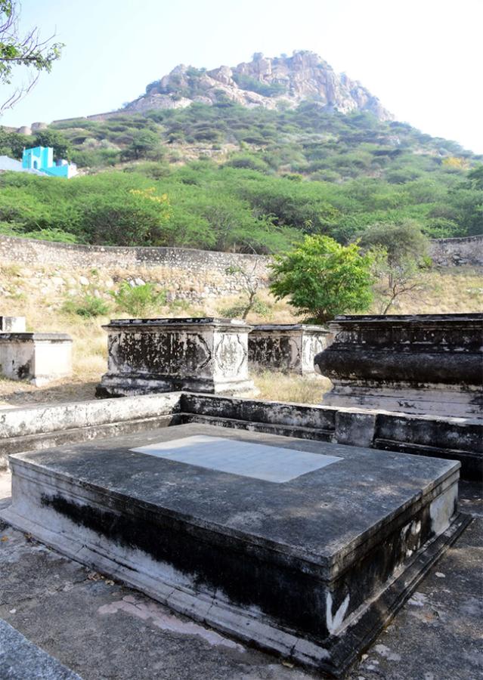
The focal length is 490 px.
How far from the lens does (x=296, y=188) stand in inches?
1583

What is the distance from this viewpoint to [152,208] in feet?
89.5

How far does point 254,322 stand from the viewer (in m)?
18.9

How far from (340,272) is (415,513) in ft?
42.6

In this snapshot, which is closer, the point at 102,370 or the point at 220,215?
the point at 102,370

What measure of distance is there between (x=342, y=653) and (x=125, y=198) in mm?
28466

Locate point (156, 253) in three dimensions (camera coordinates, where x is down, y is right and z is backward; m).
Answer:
(-4.07, -4.02, -23.12)

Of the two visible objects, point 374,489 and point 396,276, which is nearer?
point 374,489

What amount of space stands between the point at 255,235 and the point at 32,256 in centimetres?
1388

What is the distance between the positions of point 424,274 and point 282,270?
11.9 metres

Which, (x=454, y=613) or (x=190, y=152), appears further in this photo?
(x=190, y=152)

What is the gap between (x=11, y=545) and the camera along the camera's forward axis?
86.8 inches

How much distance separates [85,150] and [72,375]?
63.1 metres

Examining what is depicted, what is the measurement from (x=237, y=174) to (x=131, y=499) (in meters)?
47.0

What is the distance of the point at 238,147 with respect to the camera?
250 feet

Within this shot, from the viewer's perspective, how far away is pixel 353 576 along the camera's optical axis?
5.03 feet

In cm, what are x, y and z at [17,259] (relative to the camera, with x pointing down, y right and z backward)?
(-316, -881, -1928)

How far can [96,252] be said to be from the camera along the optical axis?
71.0 ft

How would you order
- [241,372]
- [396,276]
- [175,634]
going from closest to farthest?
[175,634]
[241,372]
[396,276]

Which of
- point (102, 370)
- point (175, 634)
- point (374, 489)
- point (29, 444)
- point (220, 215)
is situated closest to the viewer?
point (175, 634)

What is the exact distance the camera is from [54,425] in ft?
11.2

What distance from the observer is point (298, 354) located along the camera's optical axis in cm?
905

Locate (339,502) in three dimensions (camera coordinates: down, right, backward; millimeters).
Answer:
(619, 371, -1867)
